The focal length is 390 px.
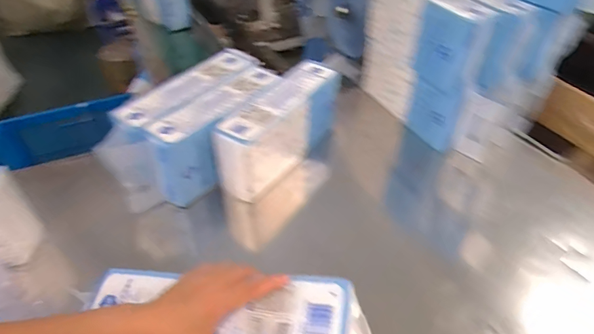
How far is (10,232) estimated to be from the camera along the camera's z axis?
0.631 m

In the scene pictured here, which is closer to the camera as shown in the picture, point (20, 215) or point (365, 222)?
point (20, 215)

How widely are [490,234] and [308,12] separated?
5.530 feet

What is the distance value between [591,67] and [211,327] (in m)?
1.231

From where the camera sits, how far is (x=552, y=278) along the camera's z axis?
829 millimetres

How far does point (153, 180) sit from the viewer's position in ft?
2.388

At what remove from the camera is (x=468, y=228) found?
1063 mm

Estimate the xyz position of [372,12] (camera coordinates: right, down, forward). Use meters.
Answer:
(0.183, -0.375, 0.948)

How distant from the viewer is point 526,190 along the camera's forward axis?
987mm

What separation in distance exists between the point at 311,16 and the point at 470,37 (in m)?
1.610

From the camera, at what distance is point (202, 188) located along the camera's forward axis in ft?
2.633

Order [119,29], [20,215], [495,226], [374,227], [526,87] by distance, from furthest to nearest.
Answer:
[119,29] > [374,227] > [495,226] > [526,87] > [20,215]

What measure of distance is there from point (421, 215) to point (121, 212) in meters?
0.761

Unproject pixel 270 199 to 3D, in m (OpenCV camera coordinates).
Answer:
(-0.057, 0.069, 0.836)

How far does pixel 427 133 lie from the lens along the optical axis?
3.130ft

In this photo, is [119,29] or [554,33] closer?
[554,33]

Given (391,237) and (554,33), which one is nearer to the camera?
(554,33)

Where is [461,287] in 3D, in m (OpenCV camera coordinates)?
(0.453, 0.332, 1.081)

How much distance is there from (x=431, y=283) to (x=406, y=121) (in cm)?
47.3

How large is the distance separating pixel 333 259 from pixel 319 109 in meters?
0.511

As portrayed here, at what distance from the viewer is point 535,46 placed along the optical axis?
765 millimetres

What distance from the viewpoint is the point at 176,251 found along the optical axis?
0.866 metres

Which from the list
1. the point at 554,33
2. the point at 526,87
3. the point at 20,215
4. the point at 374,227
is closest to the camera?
the point at 20,215
